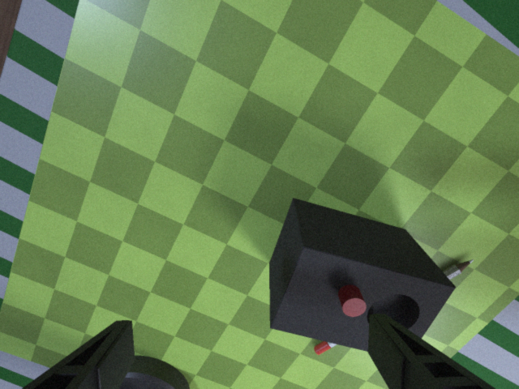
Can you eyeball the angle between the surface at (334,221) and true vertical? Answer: 0 deg
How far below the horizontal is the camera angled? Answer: 68 deg
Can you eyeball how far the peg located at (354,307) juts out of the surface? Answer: 11 mm
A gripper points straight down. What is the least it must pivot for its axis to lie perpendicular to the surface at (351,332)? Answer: 0 deg
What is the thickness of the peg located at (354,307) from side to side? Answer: 12 mm
